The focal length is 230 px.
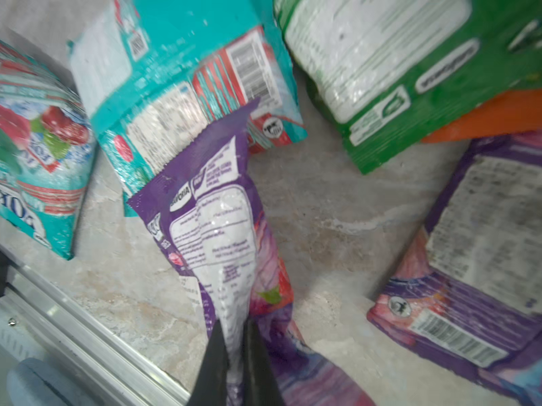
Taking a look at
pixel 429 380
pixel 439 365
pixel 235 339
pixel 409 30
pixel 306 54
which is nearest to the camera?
pixel 235 339

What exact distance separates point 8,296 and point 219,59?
14.03 inches

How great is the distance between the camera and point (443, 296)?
0.137 metres

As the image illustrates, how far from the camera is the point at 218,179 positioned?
8.0cm

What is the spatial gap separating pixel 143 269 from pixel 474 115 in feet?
0.779

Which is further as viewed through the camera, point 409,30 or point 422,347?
point 422,347

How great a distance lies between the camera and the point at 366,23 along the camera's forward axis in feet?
0.335

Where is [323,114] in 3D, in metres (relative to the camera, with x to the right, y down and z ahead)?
(0.030, -0.050, 0.144)

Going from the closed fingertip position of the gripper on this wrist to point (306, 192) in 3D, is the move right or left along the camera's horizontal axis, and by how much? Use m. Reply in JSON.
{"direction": "right", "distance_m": 0.038}

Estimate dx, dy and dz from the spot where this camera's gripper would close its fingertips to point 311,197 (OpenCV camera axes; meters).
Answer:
(0.041, -0.054, 0.067)

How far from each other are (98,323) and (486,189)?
0.318 m

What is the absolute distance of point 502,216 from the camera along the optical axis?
125 mm

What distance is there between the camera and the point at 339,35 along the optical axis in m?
0.107

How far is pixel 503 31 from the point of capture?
0.319ft

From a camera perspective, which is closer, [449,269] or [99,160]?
[449,269]

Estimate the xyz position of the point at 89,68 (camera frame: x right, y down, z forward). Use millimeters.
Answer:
(-118, -83, 133)

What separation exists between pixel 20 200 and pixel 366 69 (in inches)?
11.51

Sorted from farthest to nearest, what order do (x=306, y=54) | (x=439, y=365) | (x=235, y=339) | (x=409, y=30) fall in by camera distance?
1. (x=439, y=365)
2. (x=306, y=54)
3. (x=409, y=30)
4. (x=235, y=339)

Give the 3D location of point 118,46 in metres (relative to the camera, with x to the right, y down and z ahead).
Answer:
(-0.089, -0.087, 0.122)

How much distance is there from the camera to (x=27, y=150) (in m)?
0.154

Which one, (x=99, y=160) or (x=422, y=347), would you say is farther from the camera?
(x=99, y=160)

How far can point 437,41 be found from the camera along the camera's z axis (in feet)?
0.324

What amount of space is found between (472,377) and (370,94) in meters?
0.152

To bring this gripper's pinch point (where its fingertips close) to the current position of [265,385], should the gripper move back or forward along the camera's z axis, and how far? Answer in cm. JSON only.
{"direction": "back", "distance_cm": 3.2}

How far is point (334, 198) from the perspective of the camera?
0.157 meters

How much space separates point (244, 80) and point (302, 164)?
63mm

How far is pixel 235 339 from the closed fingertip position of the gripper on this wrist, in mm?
20
